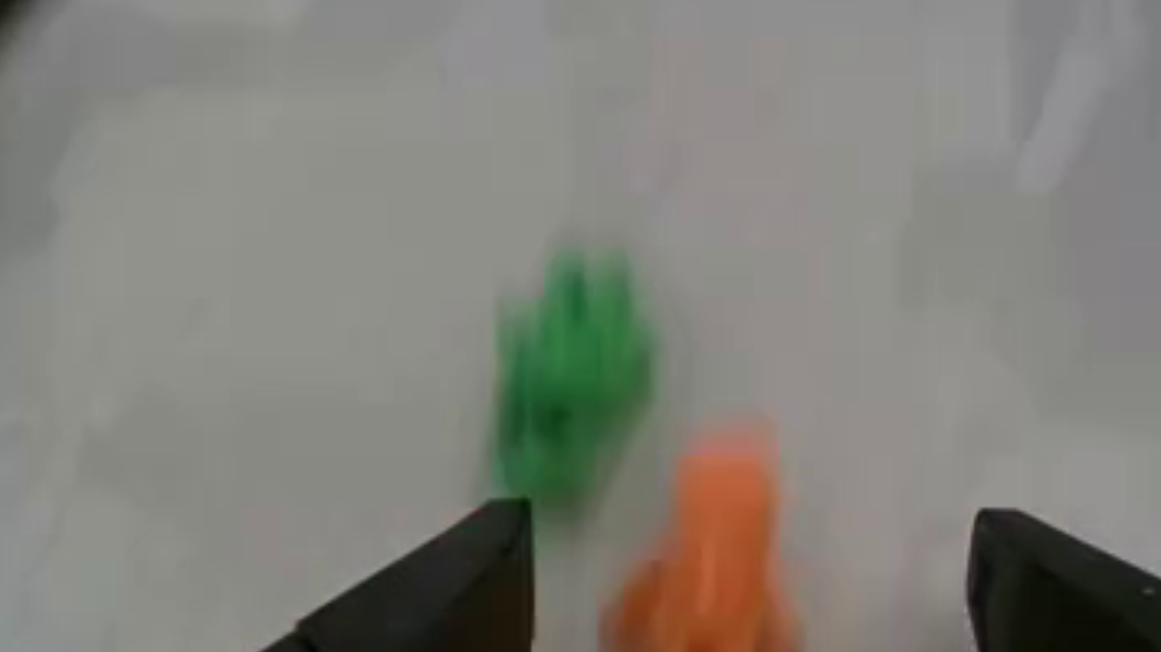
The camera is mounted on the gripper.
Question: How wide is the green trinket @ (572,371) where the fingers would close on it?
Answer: 21mm

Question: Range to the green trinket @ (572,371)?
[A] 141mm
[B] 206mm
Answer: A

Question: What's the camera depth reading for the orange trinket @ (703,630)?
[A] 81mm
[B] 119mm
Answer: B

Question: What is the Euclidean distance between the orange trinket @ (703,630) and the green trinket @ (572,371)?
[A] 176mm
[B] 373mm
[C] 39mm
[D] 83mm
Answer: C

